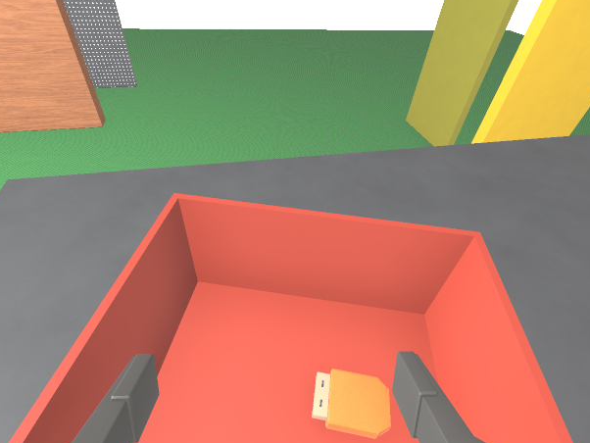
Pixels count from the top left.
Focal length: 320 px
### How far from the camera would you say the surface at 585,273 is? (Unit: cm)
Roughly 24.7 cm.

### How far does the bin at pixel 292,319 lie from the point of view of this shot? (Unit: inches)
Roughly 7.8 in from the viewpoint.

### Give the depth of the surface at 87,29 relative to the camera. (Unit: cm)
211.2 cm, roughly.

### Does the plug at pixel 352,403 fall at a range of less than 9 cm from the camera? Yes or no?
no

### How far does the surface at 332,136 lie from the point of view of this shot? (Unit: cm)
The depth is 202.2 cm.

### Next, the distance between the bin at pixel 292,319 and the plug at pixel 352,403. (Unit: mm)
About 58 mm apart.

